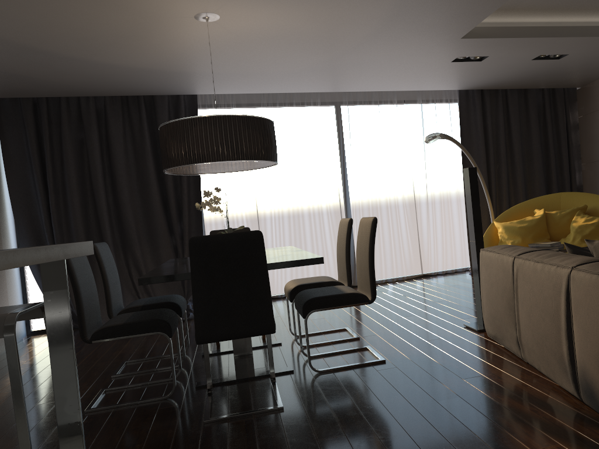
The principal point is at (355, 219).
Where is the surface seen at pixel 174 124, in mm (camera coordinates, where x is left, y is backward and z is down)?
(1181, -3350, -616)

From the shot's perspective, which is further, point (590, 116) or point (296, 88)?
point (590, 116)

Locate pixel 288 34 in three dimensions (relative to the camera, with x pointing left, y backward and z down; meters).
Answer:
(0.55, -4.20, -1.51)

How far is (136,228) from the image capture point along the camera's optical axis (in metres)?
5.83

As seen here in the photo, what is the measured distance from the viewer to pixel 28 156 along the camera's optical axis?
5.56 meters

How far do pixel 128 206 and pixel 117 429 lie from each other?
3.58 meters

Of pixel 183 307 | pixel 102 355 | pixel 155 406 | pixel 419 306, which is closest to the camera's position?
pixel 155 406

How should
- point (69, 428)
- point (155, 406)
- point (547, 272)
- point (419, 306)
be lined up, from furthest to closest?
point (419, 306) → point (155, 406) → point (547, 272) → point (69, 428)

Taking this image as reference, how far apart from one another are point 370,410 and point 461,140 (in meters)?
5.06

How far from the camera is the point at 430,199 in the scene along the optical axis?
23.9ft

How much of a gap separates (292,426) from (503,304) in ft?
4.96

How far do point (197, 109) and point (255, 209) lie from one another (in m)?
1.38

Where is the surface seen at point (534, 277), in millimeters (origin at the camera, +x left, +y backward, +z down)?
(-957, -2754, 311)

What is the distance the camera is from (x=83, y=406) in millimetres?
3096

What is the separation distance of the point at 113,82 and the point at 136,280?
2169 mm

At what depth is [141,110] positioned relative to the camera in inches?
229

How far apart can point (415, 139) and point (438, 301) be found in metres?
2.73

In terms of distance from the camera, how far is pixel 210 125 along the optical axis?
3.30 m

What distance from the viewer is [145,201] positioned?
19.3ft

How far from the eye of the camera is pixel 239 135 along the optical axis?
3363 mm

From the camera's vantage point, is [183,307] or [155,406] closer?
[155,406]

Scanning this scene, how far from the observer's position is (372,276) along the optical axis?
3399 millimetres

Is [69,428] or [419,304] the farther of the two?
[419,304]
